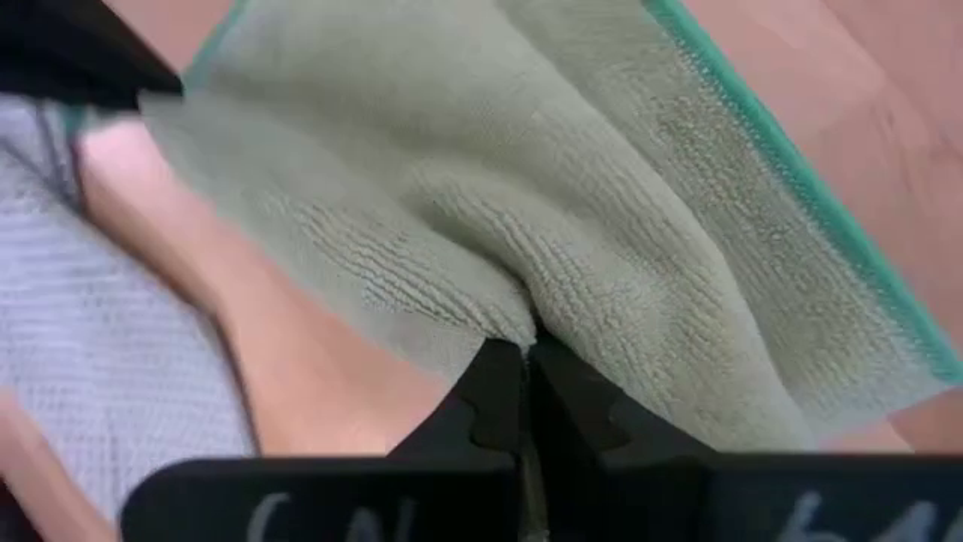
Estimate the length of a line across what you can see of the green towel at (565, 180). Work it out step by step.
Actual span ≈ 19.5 cm
Edges: (200, 59), (910, 295)
Span in pixels = √((910 - 200)² + (295 - 59)²) = 748 px
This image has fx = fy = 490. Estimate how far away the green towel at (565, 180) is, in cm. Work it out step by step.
Depth = focal length × actual span / span in pixels = 490 × 19.5 / 748 = 12.8 cm
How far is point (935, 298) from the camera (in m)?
0.116
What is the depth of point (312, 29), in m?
0.135
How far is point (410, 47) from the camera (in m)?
0.131
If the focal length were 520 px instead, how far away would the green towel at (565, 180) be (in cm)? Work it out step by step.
Depth = focal length × actual span / span in pixels = 520 × 19.5 / 748 = 13.6 cm
